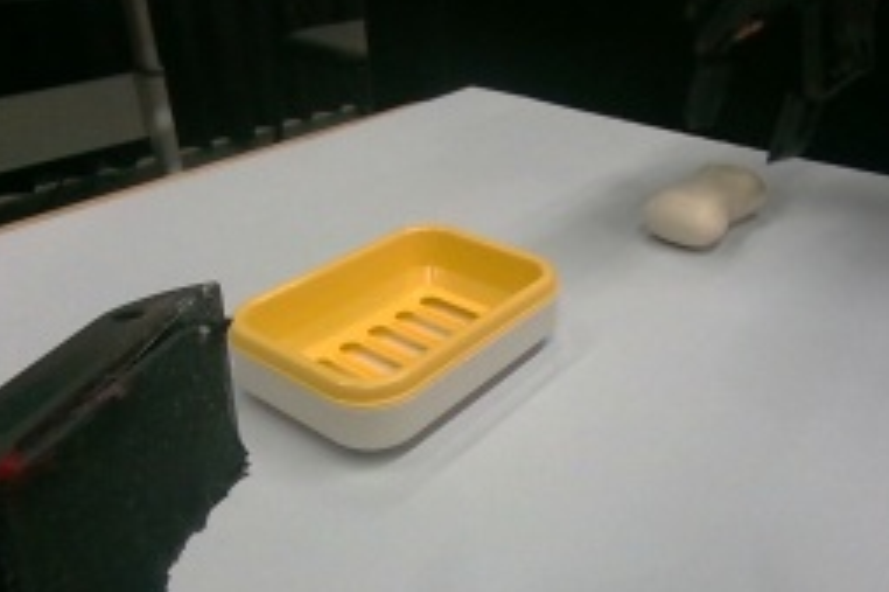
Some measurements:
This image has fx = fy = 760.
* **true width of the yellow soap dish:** 136 millimeters.
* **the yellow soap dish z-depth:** 350 millimeters.
